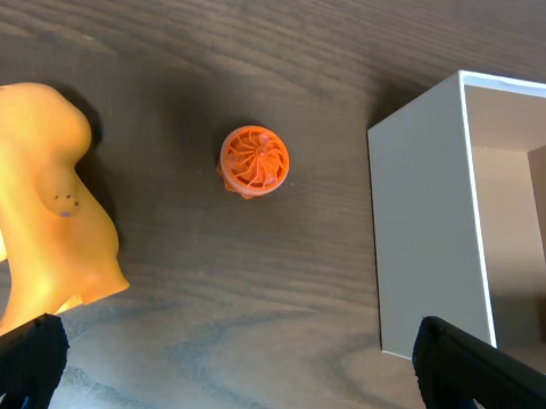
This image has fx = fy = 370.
Is the orange toy at pixel 253,166 right of the gripper or left of it? Answer in a sentence.
=> Relative to the gripper, the orange toy at pixel 253,166 is on the right.
tcp to the orange toy at pixel 253,166 along the approach axis, how far
Answer in a sentence.
=> The forward distance from the fingertips along the gripper's axis to the orange toy at pixel 253,166 is 18 cm.
